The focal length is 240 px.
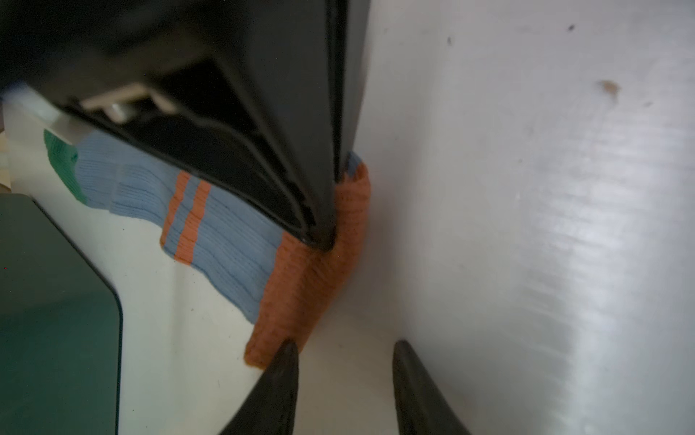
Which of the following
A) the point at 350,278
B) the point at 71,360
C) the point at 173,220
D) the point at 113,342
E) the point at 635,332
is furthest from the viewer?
the point at 113,342

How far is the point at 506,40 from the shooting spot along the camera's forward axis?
72 mm

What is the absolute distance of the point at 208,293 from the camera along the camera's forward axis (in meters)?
0.156

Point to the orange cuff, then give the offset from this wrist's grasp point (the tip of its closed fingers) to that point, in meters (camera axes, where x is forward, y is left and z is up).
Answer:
(301, 286), offset (0.006, 0.018, 0.024)

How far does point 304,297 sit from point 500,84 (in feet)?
0.321

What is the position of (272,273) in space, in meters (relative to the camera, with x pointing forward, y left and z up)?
(0.117, 0.036, -0.025)

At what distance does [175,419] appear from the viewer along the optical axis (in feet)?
0.637

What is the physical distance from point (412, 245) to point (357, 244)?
0.069 feet

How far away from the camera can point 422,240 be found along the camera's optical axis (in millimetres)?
90

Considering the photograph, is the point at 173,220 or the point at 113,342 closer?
the point at 173,220

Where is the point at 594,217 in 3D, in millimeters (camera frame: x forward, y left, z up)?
(67, -69, 0)

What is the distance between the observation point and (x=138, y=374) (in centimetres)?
22.0

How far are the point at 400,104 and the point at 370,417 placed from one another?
0.407 ft

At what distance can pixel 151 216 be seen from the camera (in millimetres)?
171

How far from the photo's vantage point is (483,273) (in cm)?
8.1

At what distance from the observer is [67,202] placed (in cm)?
26.4

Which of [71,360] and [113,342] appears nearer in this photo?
[71,360]

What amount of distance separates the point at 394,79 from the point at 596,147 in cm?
6.3
